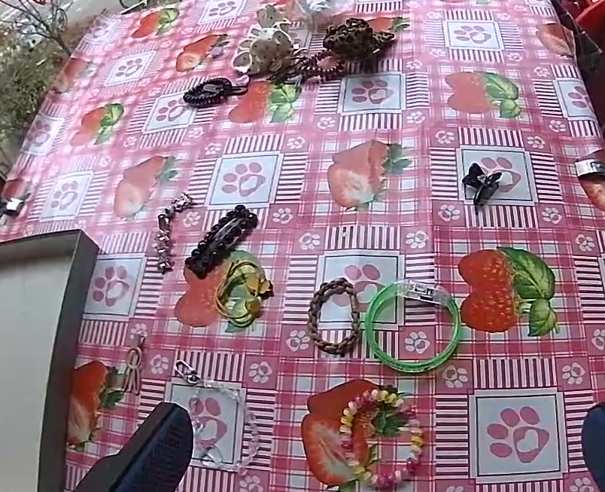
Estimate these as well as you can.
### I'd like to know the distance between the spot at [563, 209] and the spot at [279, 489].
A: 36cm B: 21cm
A

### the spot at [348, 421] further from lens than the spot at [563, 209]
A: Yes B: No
B

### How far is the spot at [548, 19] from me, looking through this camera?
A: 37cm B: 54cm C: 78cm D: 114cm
B

